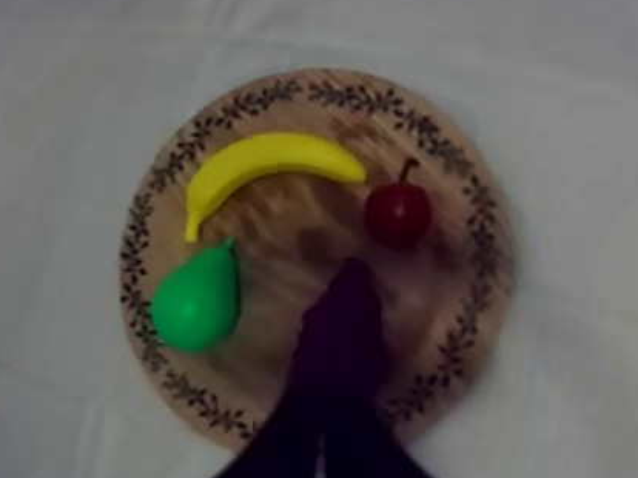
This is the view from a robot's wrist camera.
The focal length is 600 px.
### Imagine sliding the banana near [270, 153] to where the cloth near [623, 74] is: how far left/right, up/down and forward/back does it go, by the camera's axes?
[1] right 28 cm, down 7 cm and forward 0 cm
[2] left 28 cm, down 7 cm and forward 0 cm
[3] left 28 cm, up 7 cm and forward 0 cm
[4] right 28 cm, up 7 cm and forward 0 cm
[4]

### Determine if the cloth near [623, 74] sits right or left of the pear in the picture.
[1] right
[2] left
[1]

### From the camera's view, compared with the small red fruit near [396, 210], is the banana right or left?
[1] left
[2] right
[1]

